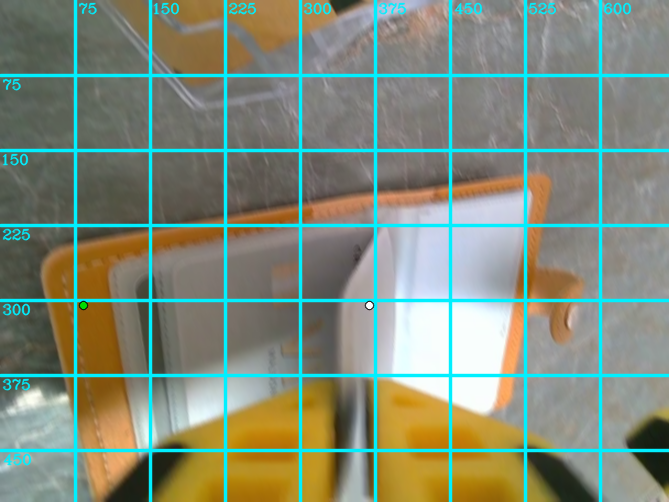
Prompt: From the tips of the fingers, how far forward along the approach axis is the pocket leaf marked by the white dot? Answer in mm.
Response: 27

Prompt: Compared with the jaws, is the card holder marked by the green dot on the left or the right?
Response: left

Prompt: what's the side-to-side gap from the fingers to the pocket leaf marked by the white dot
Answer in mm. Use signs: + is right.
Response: 4

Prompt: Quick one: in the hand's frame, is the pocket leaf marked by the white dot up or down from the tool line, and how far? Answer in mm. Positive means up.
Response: 6

